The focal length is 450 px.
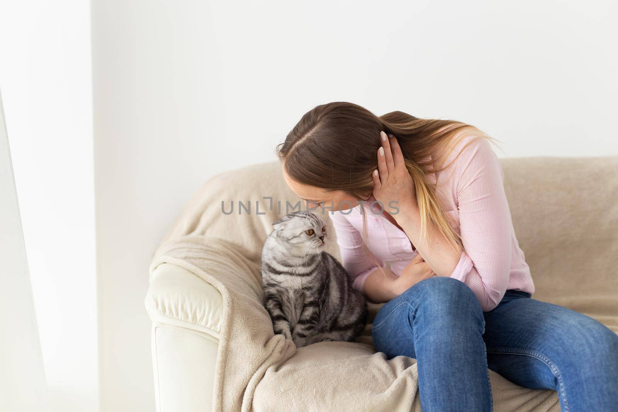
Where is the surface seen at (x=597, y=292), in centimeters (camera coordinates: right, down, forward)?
(113, 34, 178)

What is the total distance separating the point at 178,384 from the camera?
45.3 inches

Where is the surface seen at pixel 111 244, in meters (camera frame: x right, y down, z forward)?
(-0.84, 0.16, 1.92)

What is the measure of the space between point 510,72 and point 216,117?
136 cm

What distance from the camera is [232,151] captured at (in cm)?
205

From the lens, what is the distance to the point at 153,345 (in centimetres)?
120

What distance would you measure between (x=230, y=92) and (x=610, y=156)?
165 cm

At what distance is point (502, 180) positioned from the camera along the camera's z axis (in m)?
1.22

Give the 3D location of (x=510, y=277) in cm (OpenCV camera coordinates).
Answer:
(58, 20, 130)

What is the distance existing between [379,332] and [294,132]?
2.08ft

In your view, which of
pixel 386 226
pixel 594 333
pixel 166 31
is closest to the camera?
pixel 594 333

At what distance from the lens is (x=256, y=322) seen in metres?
1.22

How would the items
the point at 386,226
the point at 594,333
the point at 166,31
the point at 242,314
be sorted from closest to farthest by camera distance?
the point at 594,333
the point at 242,314
the point at 386,226
the point at 166,31

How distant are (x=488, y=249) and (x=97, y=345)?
1.62m

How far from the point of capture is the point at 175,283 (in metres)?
1.25

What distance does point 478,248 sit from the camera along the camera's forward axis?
118 cm

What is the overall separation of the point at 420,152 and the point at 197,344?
0.79m

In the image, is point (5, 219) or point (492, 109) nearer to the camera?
point (5, 219)

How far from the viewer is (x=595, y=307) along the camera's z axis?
5.62ft

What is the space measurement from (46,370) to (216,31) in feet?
5.17

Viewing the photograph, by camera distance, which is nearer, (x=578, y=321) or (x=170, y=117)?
(x=578, y=321)

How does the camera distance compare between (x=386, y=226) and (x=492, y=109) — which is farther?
(x=492, y=109)

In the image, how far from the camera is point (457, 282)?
1116mm
